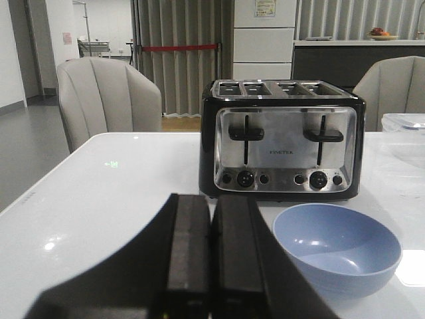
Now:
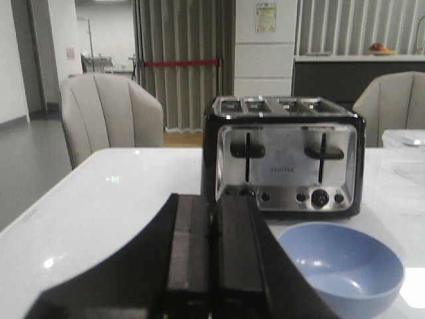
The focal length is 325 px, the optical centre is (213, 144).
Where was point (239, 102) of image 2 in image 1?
[238, 84]
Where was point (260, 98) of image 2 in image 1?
[259, 81]
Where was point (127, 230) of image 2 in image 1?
[126, 212]
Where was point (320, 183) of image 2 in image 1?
[319, 165]
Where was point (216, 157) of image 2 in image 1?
[214, 141]
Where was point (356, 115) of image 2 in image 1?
[356, 98]
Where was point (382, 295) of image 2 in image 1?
[378, 273]
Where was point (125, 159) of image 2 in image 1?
[123, 143]
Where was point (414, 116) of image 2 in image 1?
[414, 100]
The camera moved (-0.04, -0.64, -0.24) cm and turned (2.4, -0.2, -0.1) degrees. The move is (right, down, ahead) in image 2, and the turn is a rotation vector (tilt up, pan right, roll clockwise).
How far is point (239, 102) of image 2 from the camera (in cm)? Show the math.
Match in image 1: (238, 84)
Lens distortion: small
With the camera's turn undone = (238, 84) rotated by (-2.4, 0.2, 0.1) degrees = (239, 98)
Shift in y = 98 - 102 = -4 px, too small to triangulate
Depth: about 64.7 cm
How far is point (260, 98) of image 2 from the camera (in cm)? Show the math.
Match in image 1: (259, 81)
Lens distortion: small
With the camera's turn undone = (259, 81) rotated by (-2.4, 0.2, 0.1) degrees = (260, 95)
Shift in y = 95 - 98 = -3 px, too small to triangulate
Depth: about 68.2 cm
